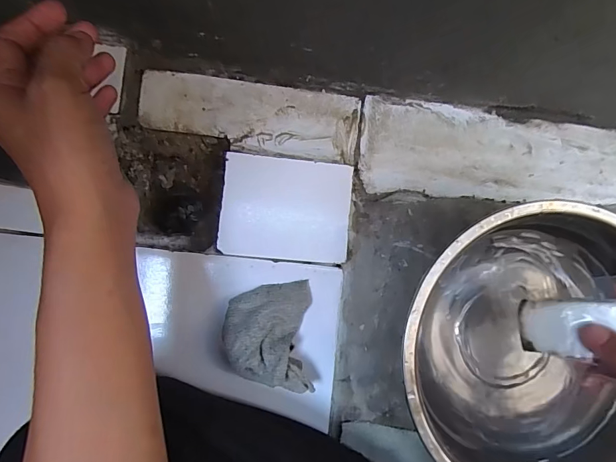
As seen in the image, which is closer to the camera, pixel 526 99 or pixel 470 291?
pixel 470 291

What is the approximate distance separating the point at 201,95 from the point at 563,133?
1.219 feet

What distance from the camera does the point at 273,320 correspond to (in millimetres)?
324

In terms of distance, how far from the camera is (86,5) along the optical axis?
287 millimetres

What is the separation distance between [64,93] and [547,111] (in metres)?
0.420

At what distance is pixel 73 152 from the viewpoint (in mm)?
192

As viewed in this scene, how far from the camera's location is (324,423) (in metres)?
0.346

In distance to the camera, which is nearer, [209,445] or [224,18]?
[209,445]

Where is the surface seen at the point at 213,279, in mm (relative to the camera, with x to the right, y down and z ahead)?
(-84, 43, 341)

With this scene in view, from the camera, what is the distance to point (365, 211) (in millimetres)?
362

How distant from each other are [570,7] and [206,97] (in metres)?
0.293

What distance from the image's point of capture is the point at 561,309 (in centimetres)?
26.8

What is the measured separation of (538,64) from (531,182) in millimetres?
131

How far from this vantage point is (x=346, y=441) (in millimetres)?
343

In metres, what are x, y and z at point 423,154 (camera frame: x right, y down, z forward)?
(0.116, -0.077, 0.386)

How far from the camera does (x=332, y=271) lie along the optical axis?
0.354 metres

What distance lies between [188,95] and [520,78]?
0.301 meters

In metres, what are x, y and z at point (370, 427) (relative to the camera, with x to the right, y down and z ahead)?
(0.057, 0.179, 0.351)

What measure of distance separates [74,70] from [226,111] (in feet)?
0.590

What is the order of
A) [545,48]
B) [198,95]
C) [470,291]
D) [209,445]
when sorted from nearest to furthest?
[209,445] < [545,48] < [470,291] < [198,95]

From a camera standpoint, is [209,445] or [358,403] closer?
[209,445]

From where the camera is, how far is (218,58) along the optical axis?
350 millimetres

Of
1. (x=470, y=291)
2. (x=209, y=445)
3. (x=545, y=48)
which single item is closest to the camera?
(x=209, y=445)
